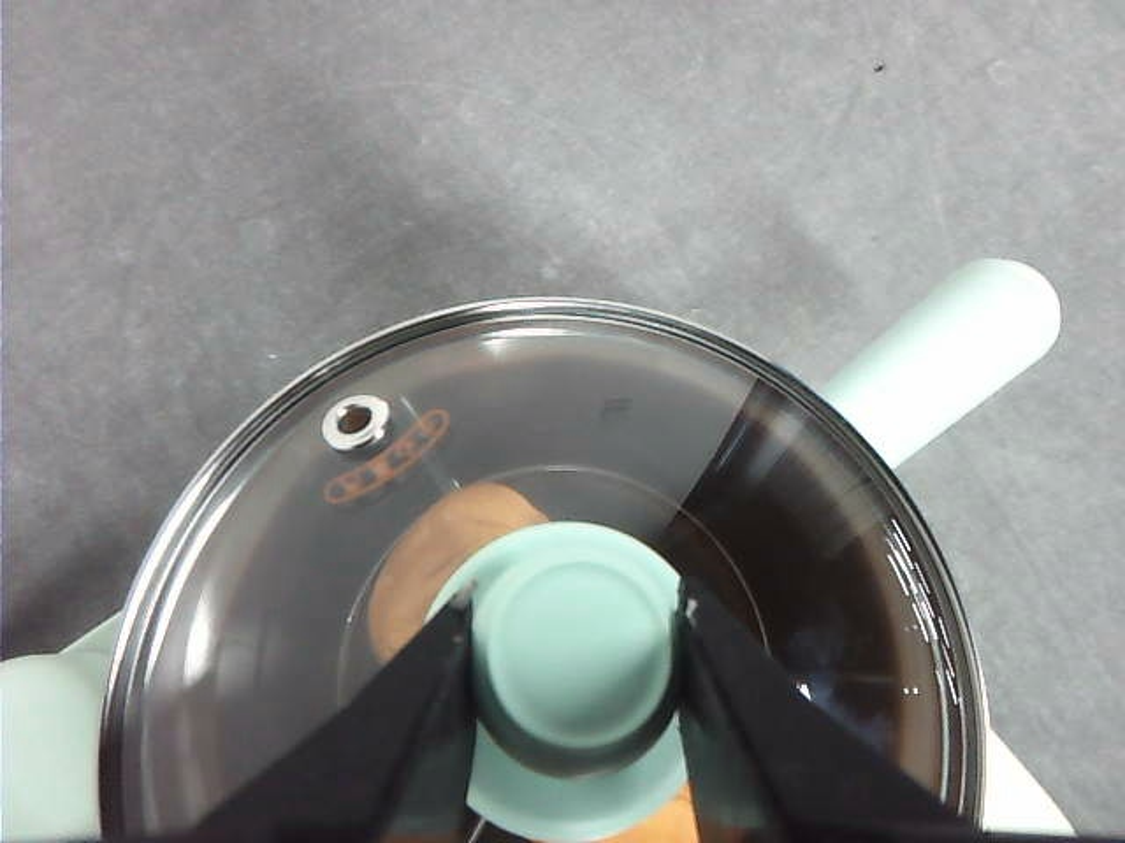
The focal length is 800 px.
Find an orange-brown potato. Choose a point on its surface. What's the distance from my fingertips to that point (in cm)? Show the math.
Where the fingertips would meet: pixel (582, 614), depth ≈ 12.3 cm
Orange-brown potato: pixel (431, 554), depth ≈ 15.9 cm
Forward = object depth − fingertip depth = 15.9 − 12.3 = 3.6 cm
Right of the fingertips ≈ -3.0 cm
Down from the fingertips ≈ -0.3 cm
Straight-line distance = √(forward² + right² + down²) = √(3.6² + (-3.0)² + (-0.3)²) = 4.7 cm
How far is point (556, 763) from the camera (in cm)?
10.2
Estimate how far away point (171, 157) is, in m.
0.340
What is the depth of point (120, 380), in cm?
31.0
